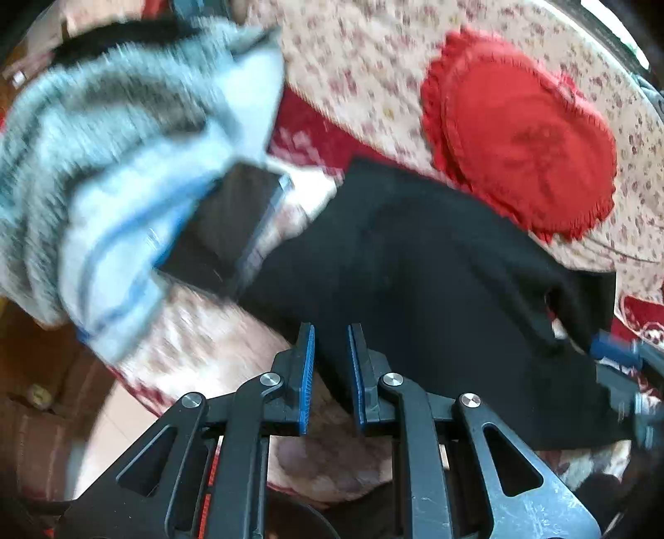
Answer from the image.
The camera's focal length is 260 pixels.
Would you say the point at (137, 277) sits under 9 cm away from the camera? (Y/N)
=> N
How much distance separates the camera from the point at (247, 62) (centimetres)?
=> 26.8
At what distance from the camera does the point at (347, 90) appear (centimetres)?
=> 41.5
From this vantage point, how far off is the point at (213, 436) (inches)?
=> 2.4
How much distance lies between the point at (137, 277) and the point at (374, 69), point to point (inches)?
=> 20.4
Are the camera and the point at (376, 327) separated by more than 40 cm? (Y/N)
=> N
